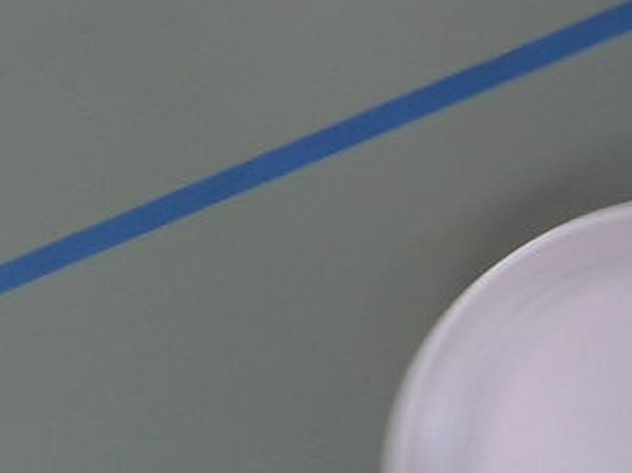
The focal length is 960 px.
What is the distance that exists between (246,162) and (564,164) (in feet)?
0.362

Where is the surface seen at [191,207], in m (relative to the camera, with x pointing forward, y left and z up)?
(0.340, 0.044, 0.010)

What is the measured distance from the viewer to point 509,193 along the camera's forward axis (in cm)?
32.9

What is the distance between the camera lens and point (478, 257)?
0.331m

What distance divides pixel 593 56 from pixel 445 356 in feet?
0.375

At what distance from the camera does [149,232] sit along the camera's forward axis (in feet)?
1.121

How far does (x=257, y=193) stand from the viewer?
1.107ft

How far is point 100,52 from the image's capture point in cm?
34.1

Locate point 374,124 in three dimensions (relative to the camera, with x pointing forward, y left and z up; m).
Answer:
(0.333, -0.021, 0.039)

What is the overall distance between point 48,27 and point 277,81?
8.6cm

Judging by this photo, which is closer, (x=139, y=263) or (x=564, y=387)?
(x=564, y=387)

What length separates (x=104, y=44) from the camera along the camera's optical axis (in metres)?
0.341

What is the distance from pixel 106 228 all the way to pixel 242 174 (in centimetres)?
5.2

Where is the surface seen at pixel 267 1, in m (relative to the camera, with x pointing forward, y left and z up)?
(0.335, 0.017, 0.084)

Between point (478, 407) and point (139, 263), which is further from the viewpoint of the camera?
point (139, 263)

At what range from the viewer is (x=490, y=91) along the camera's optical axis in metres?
0.328

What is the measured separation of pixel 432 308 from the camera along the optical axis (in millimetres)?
332

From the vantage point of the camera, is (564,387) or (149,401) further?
(149,401)

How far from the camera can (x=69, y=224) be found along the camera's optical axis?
0.344 m

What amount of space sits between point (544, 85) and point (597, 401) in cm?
10.7

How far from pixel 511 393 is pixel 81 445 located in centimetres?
15.0
